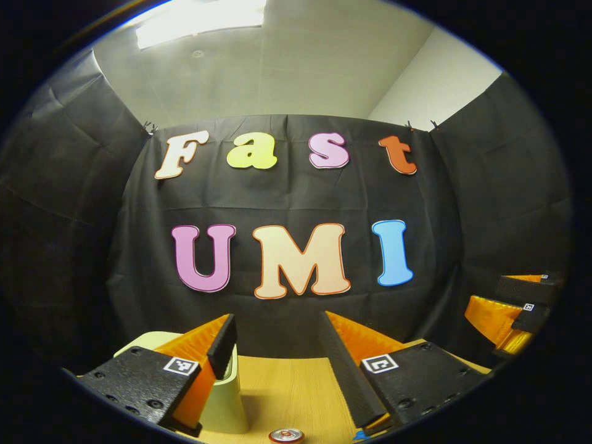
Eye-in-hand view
Input: The spot at column 266, row 129 is how far from the camera? Tell me briefly.
Output: Close to 859 mm.
Input: is the spot at column 306, row 356 more distant from the lens than the spot at column 231, row 86
Output: no
Input: What is the distance between the camera and the spot at column 124, row 285? Tell me briefly.
Output: Roughly 588 mm.
Input: Estimate how far from the lens the spot at column 421, row 292 is. Tell me briefly.
Output: Around 617 mm.
